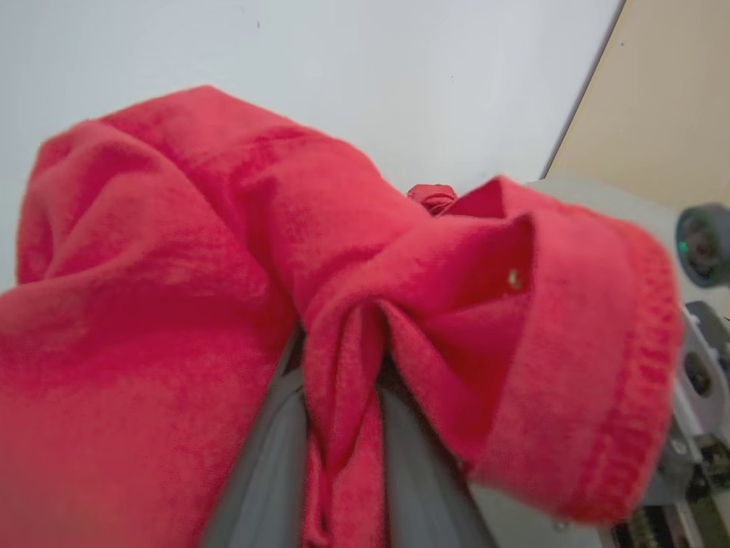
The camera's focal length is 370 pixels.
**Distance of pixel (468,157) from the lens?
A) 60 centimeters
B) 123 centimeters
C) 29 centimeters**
B

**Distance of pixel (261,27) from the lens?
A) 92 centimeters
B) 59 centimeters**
B

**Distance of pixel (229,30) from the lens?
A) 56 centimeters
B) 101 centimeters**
A

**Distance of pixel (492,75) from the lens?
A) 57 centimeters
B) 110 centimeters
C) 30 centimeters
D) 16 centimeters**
B

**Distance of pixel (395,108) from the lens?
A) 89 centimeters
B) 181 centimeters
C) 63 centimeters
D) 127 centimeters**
A

